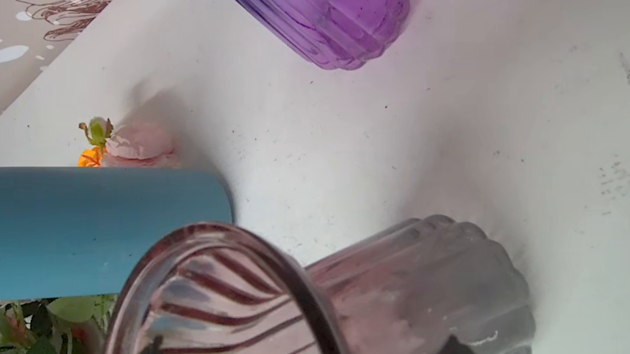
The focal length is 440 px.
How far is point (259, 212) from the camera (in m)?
0.393
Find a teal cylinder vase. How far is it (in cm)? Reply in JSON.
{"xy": [16, 233], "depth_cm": 26.3}
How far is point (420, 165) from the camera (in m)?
0.315
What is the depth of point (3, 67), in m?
0.696
